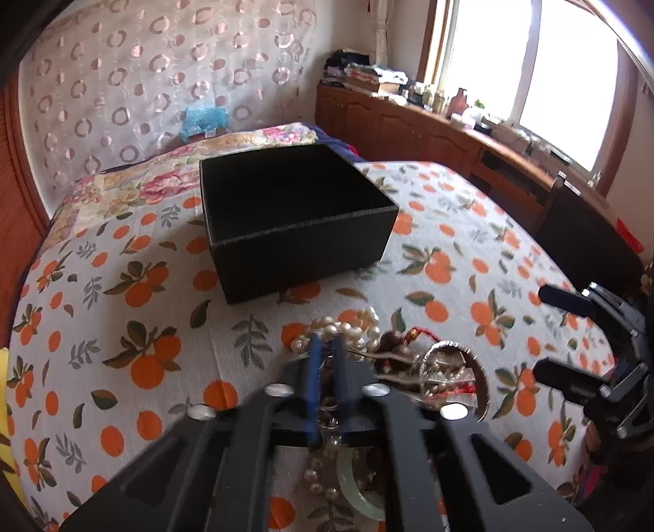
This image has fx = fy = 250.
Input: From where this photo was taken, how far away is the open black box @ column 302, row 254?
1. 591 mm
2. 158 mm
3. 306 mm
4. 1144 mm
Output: 2. 158 mm
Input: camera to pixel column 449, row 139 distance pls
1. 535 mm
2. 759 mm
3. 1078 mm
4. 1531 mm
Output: 3. 1078 mm
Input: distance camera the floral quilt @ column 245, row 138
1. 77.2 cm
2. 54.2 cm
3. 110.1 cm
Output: 3. 110.1 cm
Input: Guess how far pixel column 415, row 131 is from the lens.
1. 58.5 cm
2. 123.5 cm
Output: 2. 123.5 cm
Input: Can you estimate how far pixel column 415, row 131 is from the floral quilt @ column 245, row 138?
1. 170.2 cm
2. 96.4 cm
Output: 2. 96.4 cm
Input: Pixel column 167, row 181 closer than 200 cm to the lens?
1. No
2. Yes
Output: 2. Yes
